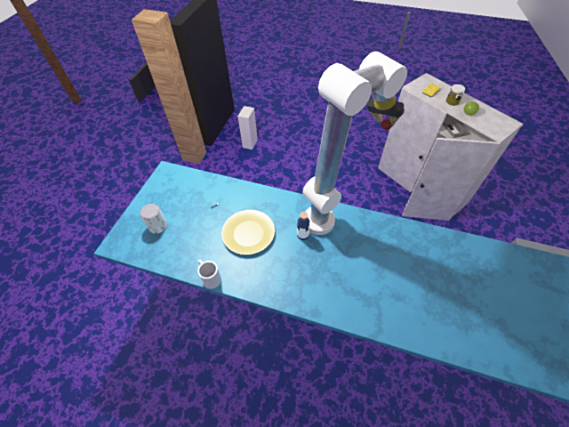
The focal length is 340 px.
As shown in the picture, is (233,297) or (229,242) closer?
(233,297)

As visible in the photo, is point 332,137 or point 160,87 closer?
point 332,137

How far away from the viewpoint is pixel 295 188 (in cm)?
266.9

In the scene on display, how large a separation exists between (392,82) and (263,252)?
0.74 m

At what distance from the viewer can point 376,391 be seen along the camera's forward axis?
1822mm

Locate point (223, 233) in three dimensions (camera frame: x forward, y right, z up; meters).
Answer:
(1.336, -0.241, -0.079)

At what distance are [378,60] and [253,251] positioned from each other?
769 millimetres

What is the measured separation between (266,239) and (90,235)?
174.1cm

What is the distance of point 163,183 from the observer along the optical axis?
4.981ft

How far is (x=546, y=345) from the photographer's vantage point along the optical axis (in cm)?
108.6

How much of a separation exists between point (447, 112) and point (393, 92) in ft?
4.00

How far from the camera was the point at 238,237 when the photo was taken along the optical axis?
1.34m

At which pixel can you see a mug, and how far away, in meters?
(207, 272), 1.243 meters

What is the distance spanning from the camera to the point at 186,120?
8.126 ft

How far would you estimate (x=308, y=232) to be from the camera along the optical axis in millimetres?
1313

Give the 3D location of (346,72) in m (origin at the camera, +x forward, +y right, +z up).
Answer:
(0.875, 0.160, 0.365)

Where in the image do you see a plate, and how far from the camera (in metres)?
(248, 231), 1.355 metres

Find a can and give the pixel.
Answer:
[153, 218]

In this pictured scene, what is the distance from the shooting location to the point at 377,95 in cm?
104.6

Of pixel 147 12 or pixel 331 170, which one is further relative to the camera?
pixel 147 12

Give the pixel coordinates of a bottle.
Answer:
(303,226)
